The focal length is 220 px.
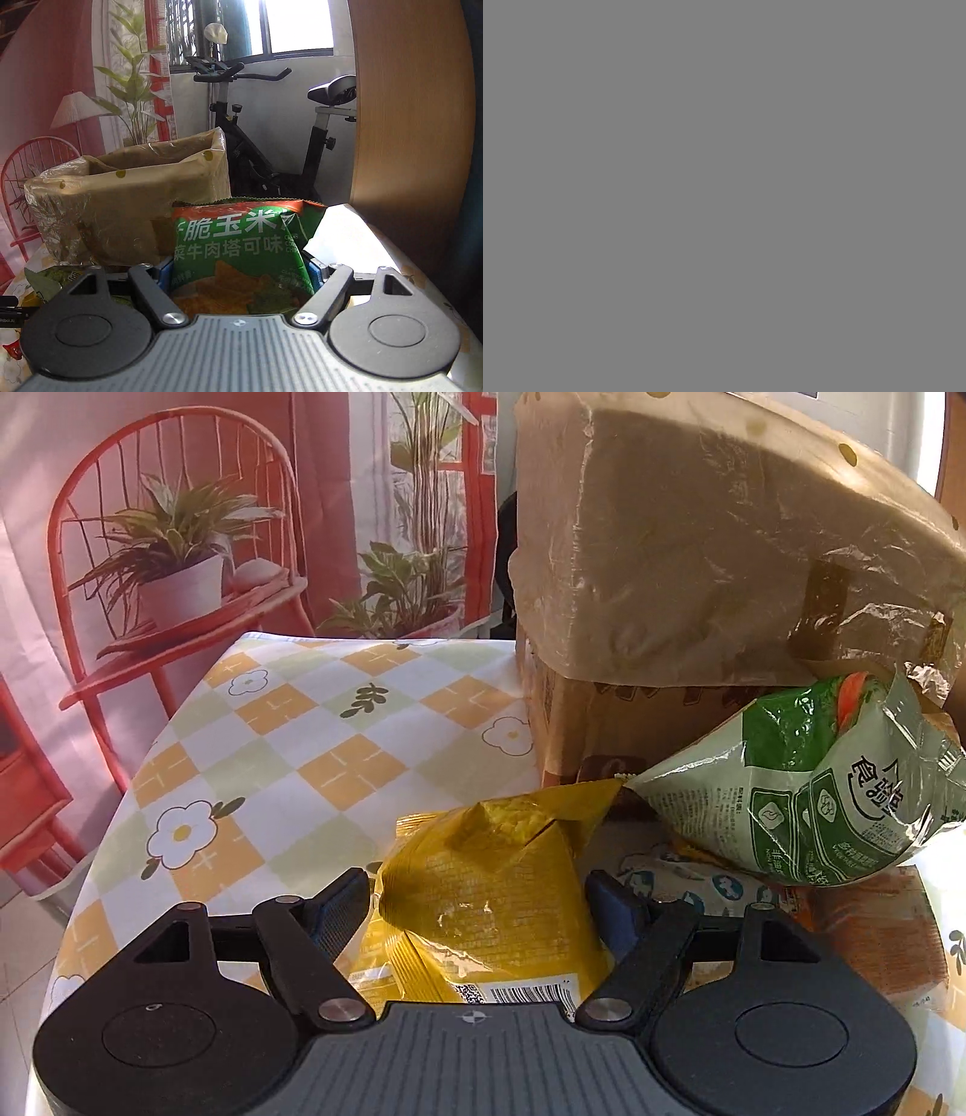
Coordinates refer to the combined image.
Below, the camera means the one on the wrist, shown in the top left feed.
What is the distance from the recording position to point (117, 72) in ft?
2.464

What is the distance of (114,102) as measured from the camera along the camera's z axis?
2.582 ft

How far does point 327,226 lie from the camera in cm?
46.8

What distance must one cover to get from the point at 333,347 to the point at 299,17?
4.987ft

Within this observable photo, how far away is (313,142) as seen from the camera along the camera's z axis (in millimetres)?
876

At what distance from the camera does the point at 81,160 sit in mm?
369

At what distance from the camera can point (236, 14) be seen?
126.3 cm

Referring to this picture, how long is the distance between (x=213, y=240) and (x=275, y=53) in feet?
4.811

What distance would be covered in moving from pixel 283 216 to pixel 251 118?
1.368 metres

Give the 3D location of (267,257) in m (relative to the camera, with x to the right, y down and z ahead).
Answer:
(0.014, 0.029, 0.107)

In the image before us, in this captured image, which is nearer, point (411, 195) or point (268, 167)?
point (411, 195)

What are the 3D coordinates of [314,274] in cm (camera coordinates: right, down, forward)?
(3.7, 3.7, 10.2)

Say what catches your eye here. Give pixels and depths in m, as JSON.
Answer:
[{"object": "exercise bike", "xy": [246, 145], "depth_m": 1.145}, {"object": "green corn chip bag", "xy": [238, 241], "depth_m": 0.114}, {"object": "lined box", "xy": [126, 205], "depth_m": 0.212}]

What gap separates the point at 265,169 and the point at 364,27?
2.721ft

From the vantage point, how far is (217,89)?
1491 mm

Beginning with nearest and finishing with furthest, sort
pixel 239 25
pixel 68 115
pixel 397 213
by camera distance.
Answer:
pixel 397 213
pixel 68 115
pixel 239 25

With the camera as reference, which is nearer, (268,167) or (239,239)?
(239,239)

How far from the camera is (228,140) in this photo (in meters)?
1.194
